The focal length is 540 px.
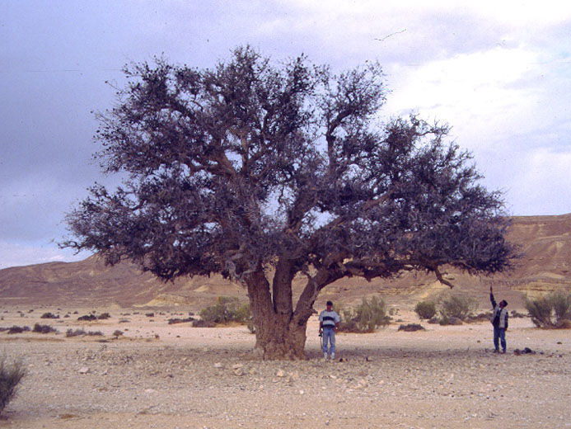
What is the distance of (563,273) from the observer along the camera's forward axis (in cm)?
7266

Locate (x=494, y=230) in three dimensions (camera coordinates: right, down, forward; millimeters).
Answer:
(5797, 444, 15151)

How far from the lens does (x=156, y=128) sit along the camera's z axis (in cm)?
1509

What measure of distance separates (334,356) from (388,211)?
15.6 ft

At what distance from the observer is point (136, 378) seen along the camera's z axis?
13196mm

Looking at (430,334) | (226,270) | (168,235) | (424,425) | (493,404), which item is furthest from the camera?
(430,334)

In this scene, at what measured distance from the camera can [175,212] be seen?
14.2 metres

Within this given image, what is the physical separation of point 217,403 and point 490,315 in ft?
118

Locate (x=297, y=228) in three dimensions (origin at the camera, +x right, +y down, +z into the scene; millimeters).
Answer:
(332, 366, 14664)

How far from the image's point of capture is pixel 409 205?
1506 centimetres

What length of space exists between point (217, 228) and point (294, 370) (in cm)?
429

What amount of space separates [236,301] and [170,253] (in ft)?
102

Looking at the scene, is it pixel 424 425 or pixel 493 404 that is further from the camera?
pixel 493 404

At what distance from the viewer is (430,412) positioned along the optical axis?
9.44m

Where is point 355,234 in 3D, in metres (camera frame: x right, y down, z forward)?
(1.84, 0.53, 14.28)

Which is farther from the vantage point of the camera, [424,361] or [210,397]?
[424,361]

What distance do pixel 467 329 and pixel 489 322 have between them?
720cm

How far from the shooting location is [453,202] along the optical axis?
15.0m

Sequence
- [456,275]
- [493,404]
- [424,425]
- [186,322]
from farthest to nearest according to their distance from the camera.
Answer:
[456,275], [186,322], [493,404], [424,425]

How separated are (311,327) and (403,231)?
23932mm

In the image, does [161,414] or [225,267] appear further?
[225,267]

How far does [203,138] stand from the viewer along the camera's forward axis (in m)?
15.2

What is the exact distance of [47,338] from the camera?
1001 inches
